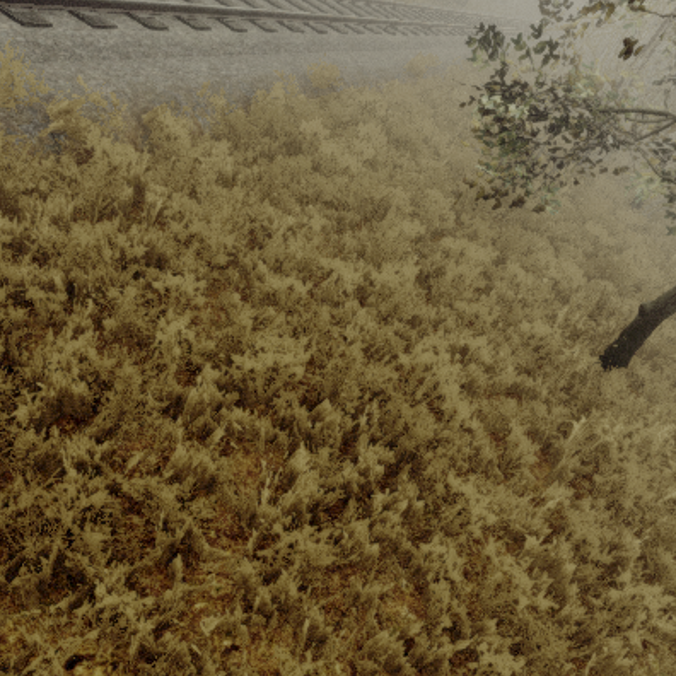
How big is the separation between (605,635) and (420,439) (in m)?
2.08

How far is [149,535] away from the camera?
3928 millimetres

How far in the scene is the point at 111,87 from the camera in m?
7.37

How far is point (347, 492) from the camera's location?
15.1 feet

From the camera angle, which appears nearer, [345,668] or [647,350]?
[345,668]

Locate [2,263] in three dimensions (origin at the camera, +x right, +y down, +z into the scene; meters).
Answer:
(-2.56, -0.59, 4.60)

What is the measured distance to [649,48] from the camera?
41.6ft

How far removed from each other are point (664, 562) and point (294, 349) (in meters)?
3.75

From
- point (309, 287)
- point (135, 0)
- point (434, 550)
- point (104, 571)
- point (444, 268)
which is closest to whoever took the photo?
point (104, 571)

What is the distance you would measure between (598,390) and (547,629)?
335 centimetres

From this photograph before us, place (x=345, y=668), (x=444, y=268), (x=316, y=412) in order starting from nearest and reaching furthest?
(x=345, y=668), (x=316, y=412), (x=444, y=268)

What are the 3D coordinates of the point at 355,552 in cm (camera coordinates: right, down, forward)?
(16, 159, 412)

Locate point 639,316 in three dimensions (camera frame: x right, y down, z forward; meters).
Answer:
(3.97, -0.28, 6.72)

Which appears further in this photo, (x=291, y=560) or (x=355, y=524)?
(x=355, y=524)

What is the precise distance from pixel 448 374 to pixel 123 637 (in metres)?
3.30

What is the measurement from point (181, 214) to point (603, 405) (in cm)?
507

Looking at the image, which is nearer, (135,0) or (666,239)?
(135,0)

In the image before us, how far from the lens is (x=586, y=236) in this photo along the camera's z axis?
10061mm

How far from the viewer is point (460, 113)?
12.9 metres

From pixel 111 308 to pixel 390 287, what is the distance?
3189 millimetres

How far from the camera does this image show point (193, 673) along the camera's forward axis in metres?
3.28

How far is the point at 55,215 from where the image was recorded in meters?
5.51

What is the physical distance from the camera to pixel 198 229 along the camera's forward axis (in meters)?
5.62
